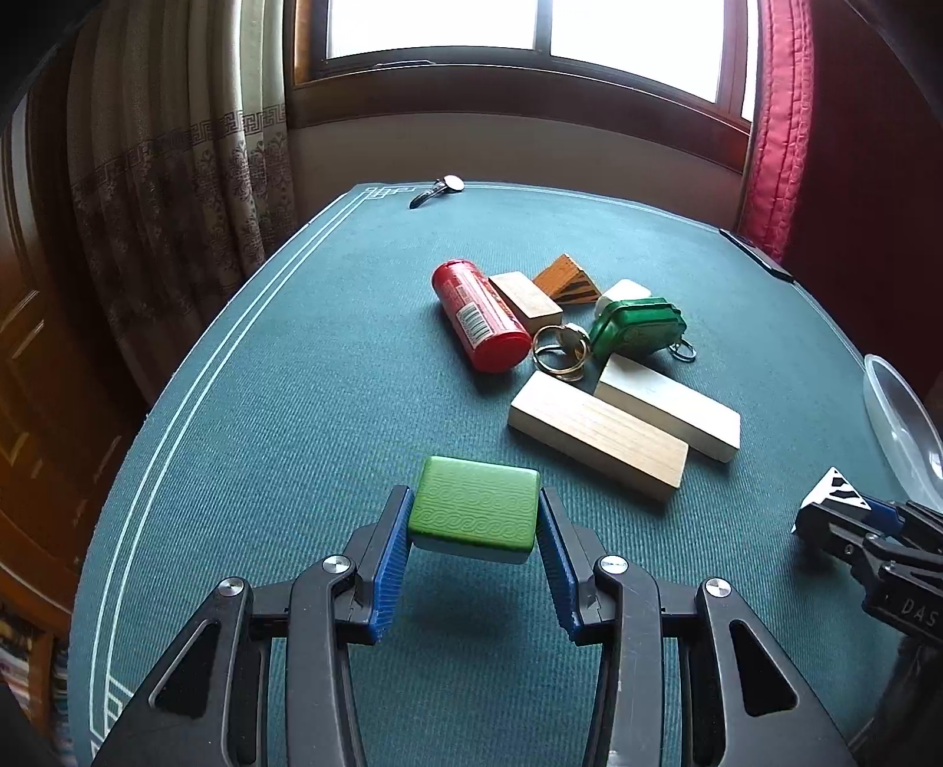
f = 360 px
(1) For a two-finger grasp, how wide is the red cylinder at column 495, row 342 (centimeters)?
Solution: approx. 3.2 cm
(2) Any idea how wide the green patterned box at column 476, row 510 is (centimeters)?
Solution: approx. 3.7 cm
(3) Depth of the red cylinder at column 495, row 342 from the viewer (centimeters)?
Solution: approx. 18.5 cm
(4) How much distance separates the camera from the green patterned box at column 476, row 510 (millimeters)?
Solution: approx. 104 mm
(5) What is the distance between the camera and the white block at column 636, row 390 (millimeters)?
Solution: approx. 179 mm
